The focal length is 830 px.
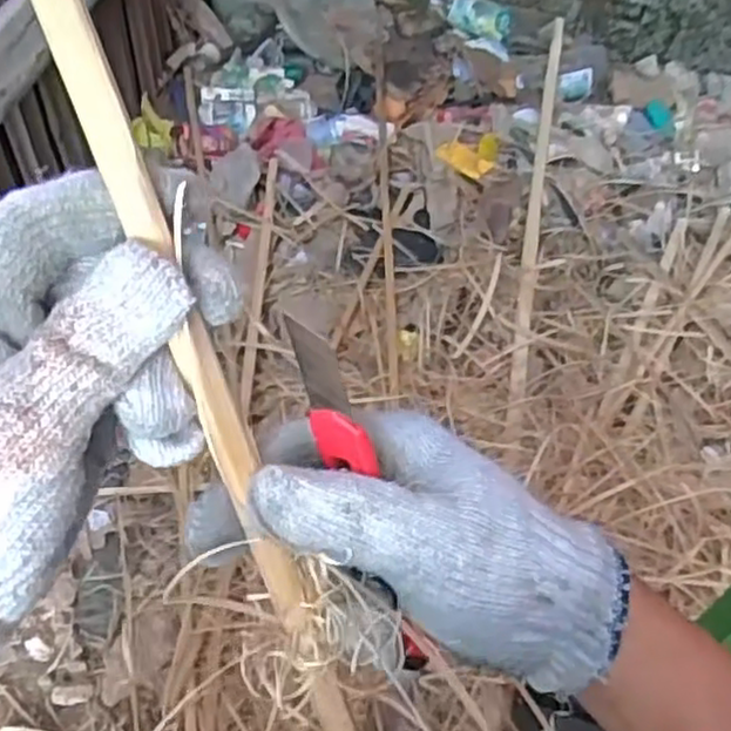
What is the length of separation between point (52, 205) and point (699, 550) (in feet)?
2.56

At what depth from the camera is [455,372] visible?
3.221 ft

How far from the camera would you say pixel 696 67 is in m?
1.36

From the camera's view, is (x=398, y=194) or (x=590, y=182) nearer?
(x=398, y=194)

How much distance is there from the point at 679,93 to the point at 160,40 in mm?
808

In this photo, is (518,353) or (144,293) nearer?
(144,293)

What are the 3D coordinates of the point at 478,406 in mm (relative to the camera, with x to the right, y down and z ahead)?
(129, 47, 956)

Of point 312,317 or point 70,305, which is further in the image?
point 312,317

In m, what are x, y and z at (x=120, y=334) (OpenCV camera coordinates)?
(-0.072, -0.009, 0.244)

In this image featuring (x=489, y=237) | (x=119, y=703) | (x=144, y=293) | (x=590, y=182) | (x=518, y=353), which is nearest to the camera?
(x=144, y=293)

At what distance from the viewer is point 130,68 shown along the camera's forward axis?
112.2cm

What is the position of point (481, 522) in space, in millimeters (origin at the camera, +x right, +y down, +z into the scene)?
(40, 54, 284)

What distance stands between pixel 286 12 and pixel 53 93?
42.3cm

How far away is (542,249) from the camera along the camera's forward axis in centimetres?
109.6

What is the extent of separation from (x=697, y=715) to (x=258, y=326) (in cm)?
75.3

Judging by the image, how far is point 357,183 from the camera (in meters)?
1.13

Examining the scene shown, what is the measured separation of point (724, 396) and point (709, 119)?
55.7 cm

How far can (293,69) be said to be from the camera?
1.26m

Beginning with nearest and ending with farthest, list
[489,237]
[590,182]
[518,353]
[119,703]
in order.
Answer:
[119,703] < [518,353] < [489,237] < [590,182]

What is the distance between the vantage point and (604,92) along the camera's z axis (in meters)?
1.31

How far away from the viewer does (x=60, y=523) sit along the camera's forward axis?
0.25 m

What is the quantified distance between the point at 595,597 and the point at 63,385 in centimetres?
19.3

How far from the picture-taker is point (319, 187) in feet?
3.66
